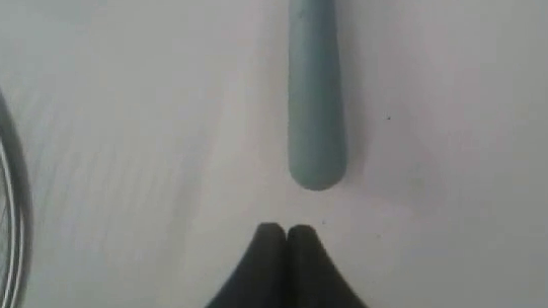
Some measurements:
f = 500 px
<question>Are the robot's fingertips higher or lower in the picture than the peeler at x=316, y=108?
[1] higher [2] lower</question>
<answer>2</answer>
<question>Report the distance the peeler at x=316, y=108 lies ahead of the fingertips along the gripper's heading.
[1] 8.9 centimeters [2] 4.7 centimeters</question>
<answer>1</answer>
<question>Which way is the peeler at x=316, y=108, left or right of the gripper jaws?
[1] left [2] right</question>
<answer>2</answer>
